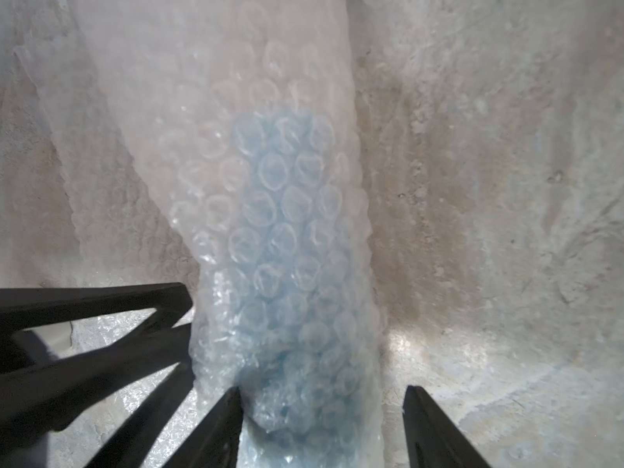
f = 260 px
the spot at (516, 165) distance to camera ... 0.10m
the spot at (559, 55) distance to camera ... 0.09m
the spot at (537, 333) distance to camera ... 0.11m
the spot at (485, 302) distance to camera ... 0.11m
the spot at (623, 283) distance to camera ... 0.09m
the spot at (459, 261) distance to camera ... 0.11m
